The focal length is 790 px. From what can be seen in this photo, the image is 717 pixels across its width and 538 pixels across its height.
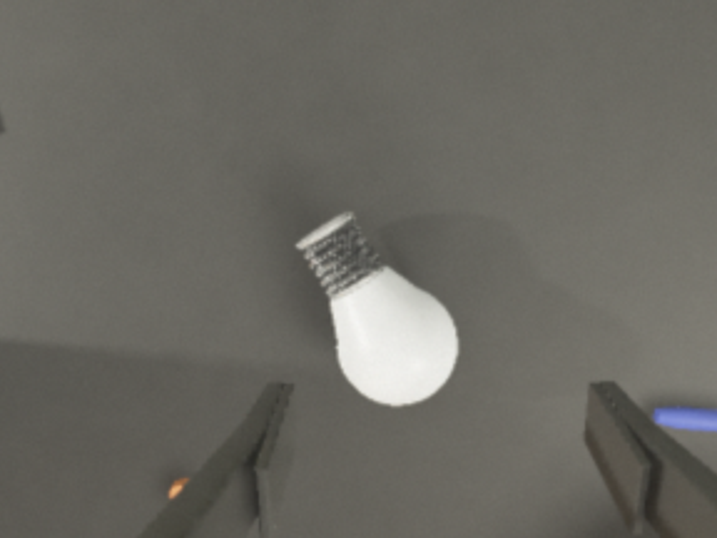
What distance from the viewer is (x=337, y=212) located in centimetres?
21.7

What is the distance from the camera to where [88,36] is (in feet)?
0.690

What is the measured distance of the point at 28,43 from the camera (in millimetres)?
211

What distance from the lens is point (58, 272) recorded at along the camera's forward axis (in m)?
0.223

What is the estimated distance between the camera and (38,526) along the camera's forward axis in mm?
239

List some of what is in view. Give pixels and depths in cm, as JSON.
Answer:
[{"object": "plug", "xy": [705, 419], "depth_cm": 21.8}, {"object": "bulb", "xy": [379, 317], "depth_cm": 19.4}]
